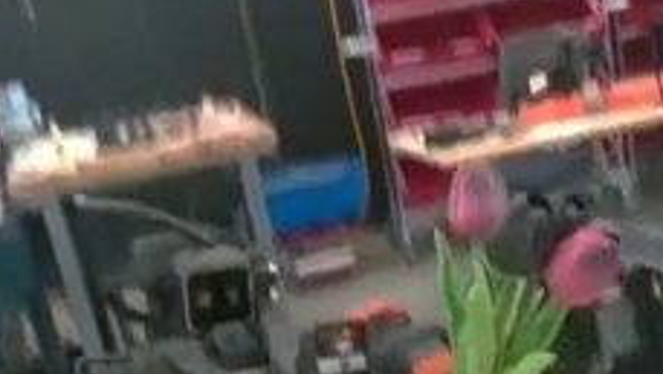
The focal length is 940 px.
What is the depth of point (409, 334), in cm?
211.1
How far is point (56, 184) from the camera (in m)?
2.629
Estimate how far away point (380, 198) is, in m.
4.532
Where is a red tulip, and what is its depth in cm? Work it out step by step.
Location: (586, 262)
Edge pixels: (554, 297), (615, 235)
Size in the image = sqrt((615 - 554)^2 + (297 - 235)^2) = 87 px
Real size: about 4.5 cm
Depth = focal length * real size / size in the image = 940 * 4.5 / 87 = 48.6 cm
